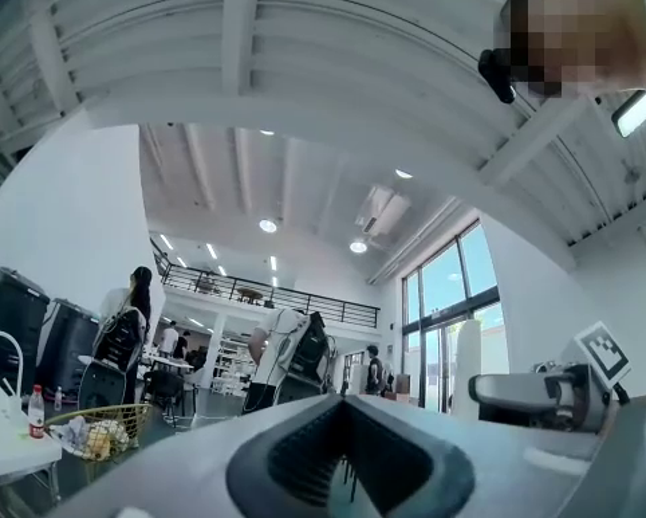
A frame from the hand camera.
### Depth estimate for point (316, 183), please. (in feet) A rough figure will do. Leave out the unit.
19

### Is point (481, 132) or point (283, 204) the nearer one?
point (481, 132)

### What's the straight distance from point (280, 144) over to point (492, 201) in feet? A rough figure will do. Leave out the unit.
16

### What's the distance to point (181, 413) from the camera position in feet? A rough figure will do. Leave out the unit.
7

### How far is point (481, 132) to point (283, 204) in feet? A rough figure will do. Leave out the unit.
19

